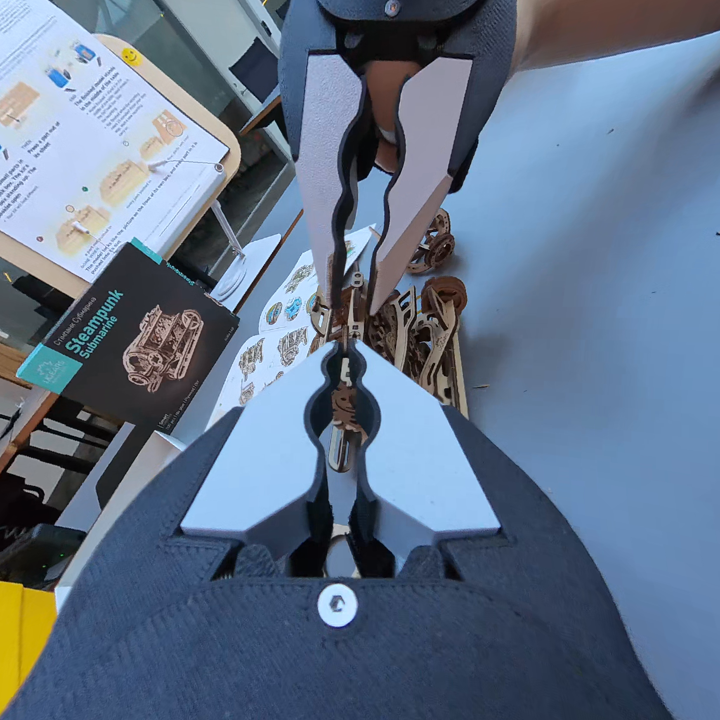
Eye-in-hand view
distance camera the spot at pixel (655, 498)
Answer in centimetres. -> about 13.8 centimetres
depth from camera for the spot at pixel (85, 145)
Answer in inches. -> about 17.2 inches
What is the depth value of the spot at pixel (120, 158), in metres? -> about 0.454 metres
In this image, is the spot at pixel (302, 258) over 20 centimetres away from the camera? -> yep
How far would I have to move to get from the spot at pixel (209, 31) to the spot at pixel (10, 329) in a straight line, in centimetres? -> about 394.7 centimetres
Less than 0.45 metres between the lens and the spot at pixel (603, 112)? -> yep
